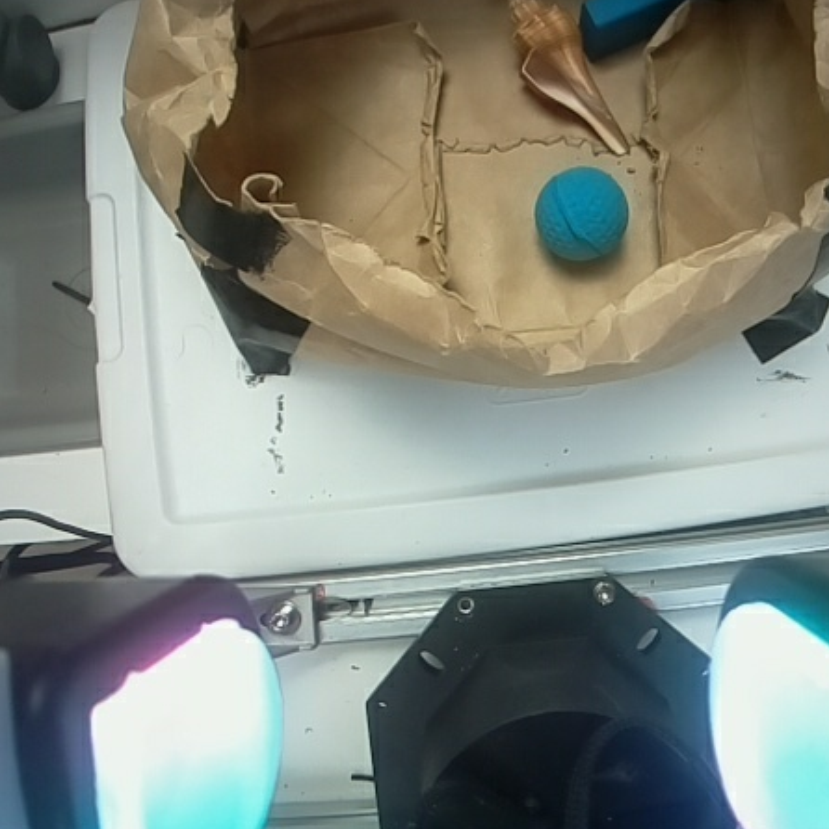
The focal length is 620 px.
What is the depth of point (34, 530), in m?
0.29
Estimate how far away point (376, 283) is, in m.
0.16
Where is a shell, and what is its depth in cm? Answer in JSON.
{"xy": [556, 67], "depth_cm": 27.6}
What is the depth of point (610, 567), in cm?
27.2
